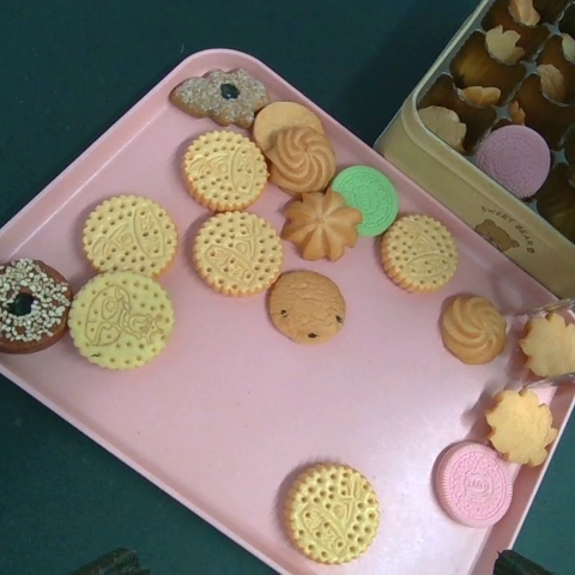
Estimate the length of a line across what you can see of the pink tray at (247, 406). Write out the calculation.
Actual size ≈ 30.4 cm
Edges: (67, 169), (523, 521)
Apparent size = √((523 - 67)² + (521 - 169)²) = 576 px
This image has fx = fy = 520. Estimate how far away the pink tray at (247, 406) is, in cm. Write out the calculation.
Distance from the camera = focal length × actual size / apparent size = 520 × 30.4 / 576 = 27.4 cm
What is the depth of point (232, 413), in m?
0.26
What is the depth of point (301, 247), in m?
0.29
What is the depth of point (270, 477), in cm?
26.1
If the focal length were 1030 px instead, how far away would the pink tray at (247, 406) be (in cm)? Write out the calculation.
Distance from the camera = focal length × actual size / apparent size = 1030 × 30.4 / 576 = 54.4 cm
